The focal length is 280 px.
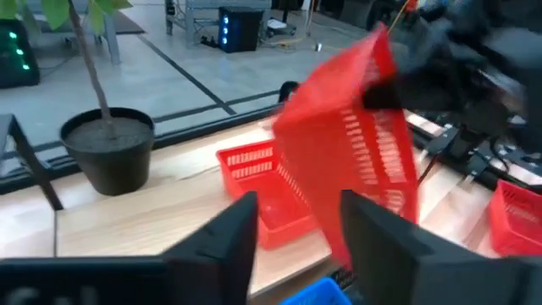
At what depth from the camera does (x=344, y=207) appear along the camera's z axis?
3.96 inches

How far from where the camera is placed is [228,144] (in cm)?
57.2

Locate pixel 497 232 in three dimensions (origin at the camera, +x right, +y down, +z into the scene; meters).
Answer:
(0.384, 0.133, 0.465)

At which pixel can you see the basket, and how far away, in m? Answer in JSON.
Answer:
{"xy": [351, 157], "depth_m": 0.138}

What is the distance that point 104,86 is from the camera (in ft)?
7.449

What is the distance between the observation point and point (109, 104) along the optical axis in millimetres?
2070

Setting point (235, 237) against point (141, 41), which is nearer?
point (235, 237)

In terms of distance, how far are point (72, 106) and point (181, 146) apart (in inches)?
79.30

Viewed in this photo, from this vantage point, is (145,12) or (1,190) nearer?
(1,190)

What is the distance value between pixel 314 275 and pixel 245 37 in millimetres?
3523

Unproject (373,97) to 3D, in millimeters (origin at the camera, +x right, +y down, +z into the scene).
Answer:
(77, -44, 211)

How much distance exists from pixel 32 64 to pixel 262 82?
1927mm

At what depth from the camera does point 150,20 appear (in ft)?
12.699

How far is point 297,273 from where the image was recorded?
334 mm

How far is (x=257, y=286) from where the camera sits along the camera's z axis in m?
0.304

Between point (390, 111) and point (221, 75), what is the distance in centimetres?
278.0

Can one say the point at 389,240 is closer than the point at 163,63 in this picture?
Yes

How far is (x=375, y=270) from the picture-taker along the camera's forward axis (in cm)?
7.6
